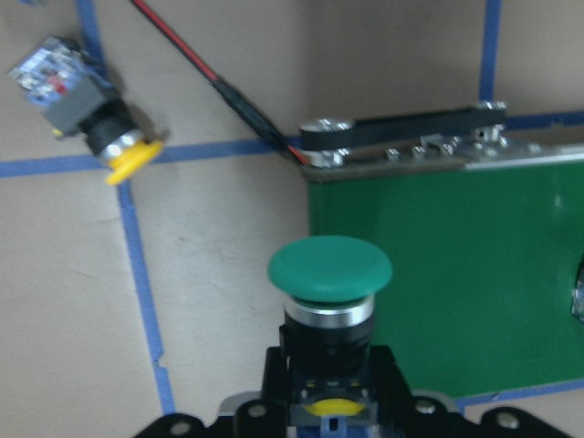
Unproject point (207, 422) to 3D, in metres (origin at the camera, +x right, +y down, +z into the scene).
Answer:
(-0.070, 0.163, 0.340)

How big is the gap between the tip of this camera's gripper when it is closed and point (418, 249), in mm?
97

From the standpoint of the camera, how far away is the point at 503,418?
10.4 centimetres

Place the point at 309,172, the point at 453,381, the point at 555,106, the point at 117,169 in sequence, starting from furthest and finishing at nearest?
the point at 555,106 > the point at 453,381 > the point at 117,169 > the point at 309,172

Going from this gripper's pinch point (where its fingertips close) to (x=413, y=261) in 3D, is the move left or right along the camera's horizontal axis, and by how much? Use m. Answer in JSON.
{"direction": "right", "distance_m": 0.053}

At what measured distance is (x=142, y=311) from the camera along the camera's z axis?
0.301 meters

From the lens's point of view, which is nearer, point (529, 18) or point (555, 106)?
point (529, 18)

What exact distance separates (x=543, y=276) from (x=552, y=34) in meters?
0.156

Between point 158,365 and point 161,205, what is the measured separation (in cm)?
12.6

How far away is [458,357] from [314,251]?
168 mm

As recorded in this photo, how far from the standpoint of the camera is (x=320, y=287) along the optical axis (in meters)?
0.121

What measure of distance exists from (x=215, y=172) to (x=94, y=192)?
78mm

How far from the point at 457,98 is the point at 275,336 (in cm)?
21.1

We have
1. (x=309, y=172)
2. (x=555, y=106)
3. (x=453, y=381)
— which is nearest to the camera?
(x=309, y=172)

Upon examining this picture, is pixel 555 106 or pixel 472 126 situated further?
pixel 555 106

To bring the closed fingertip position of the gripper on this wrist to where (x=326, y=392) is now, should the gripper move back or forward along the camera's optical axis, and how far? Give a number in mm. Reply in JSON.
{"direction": "back", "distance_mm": 33}

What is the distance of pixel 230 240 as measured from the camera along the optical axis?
0.954 feet

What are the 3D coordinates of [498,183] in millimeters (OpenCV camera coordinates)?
(107, -19, 222)

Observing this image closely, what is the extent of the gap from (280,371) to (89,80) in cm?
18.4

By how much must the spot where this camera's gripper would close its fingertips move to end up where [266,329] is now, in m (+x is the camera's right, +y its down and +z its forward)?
(-0.033, 0.025, 0.158)

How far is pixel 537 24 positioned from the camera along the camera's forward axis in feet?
0.874

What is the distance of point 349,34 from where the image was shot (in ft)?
0.837

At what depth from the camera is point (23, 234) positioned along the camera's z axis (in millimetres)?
273

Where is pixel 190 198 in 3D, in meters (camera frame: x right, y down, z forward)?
(-0.069, -0.015, 0.278)

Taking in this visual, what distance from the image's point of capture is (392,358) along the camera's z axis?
14.6 cm

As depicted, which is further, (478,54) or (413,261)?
(478,54)

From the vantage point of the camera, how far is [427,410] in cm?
11.0
